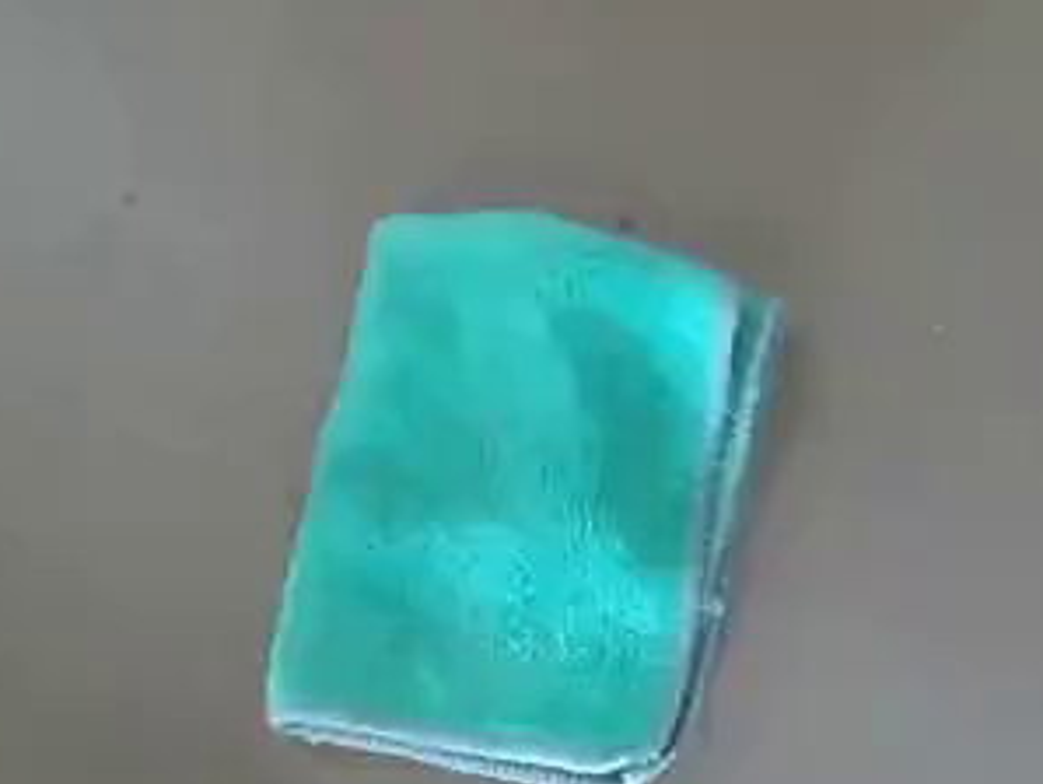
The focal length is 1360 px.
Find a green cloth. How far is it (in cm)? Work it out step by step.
Location: (502, 607)
Endpoints: (468, 767), (577, 225)
Apparent size = sqrt((577 - 468)**2 + (767 - 225)**2) = 553 px
Real size ~ 14.7 cm
Distance = focal length * real size / apparent size = 1360 * 14.7 / 553 = 36.2 cm
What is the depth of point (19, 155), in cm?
42.9
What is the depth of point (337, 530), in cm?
36.6
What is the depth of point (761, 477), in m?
0.364
